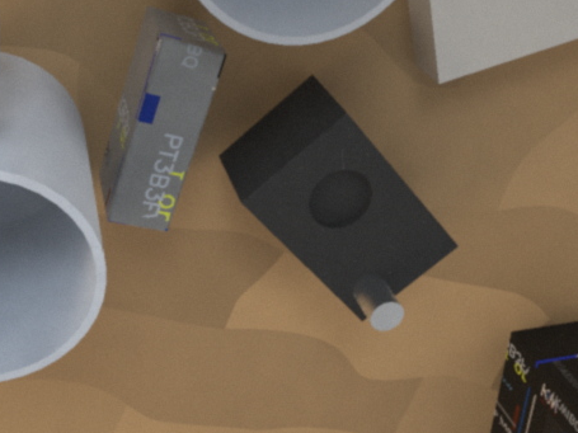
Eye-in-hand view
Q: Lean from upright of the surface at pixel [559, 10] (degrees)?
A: 90
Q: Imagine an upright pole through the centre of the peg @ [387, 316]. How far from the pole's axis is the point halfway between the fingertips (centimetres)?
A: 15.2
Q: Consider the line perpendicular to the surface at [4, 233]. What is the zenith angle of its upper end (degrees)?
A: 90
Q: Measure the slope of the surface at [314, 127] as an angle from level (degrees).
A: 90
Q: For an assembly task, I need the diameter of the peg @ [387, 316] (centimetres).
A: 1.4
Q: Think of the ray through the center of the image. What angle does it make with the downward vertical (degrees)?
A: 34
